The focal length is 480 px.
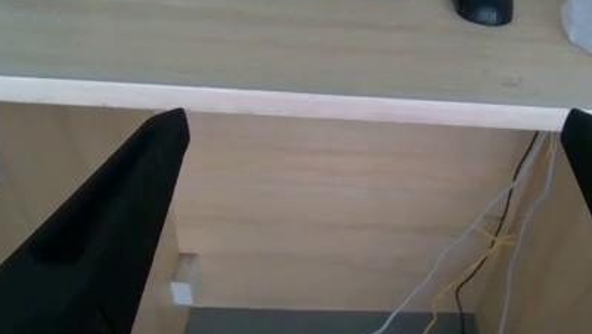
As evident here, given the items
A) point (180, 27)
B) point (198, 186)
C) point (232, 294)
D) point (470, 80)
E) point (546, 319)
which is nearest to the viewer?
point (470, 80)

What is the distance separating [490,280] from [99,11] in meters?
1.01

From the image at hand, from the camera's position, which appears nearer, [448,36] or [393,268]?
[448,36]

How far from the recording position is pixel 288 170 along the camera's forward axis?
0.97 m

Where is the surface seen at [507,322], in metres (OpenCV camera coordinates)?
(0.459, 0.339, 1.017)

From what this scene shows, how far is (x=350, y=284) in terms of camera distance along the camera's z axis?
1190 millimetres

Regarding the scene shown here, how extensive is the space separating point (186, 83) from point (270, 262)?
892 mm

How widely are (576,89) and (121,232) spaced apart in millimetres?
334

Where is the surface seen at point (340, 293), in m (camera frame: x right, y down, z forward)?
(0.115, 0.317, 1.220)

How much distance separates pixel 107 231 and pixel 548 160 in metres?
0.89

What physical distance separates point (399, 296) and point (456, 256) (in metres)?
0.21

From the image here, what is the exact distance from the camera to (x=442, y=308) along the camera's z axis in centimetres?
121.0

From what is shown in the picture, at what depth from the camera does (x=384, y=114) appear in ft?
1.00

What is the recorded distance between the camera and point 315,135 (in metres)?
0.90

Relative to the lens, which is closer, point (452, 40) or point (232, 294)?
point (452, 40)

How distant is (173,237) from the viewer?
3.581 ft

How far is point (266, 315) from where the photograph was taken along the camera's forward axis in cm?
124.5

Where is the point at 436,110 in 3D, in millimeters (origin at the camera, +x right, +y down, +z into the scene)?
(91, -37, 303)

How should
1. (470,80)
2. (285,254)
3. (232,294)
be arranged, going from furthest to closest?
(232,294)
(285,254)
(470,80)

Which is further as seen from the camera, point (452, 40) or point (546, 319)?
point (546, 319)

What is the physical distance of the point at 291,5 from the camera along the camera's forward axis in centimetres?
42.2

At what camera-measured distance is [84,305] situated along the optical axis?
8.0 cm

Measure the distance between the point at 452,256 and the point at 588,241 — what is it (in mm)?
371
